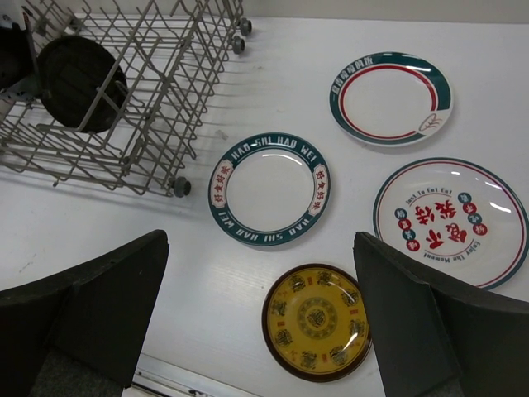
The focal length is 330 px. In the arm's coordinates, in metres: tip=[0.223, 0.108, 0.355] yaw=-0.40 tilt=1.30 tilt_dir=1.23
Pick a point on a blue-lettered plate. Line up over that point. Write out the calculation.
Blue-lettered plate: pixel (270, 182)
Going straight down, the gripper lands at: (318, 307)
Gap right in the image ≈ -0.068 m
Gap up in the image ≈ 0.198 m
Image right, in the arm's axes = (cos(yaw), sin(yaw)) = (cos(-0.40), sin(-0.40)) = (0.921, -0.389)
Image up, in the arm's axes = (-sin(yaw), cos(yaw)) = (0.389, 0.921)
Move = gap right · image right + gap up · image up = -0.068 · (0.921, -0.389) + 0.198 · (0.389, 0.921) = (0.014, 0.209) m
Goal = tip + move = (0.223, 0.108) + (0.014, 0.209) = (0.237, 0.317) m
Distance to move = √(0.014² + 0.209²) = 0.209 m
Lined up before moving (within 0.02 m)? 0.209 ≥ 0.02, so no
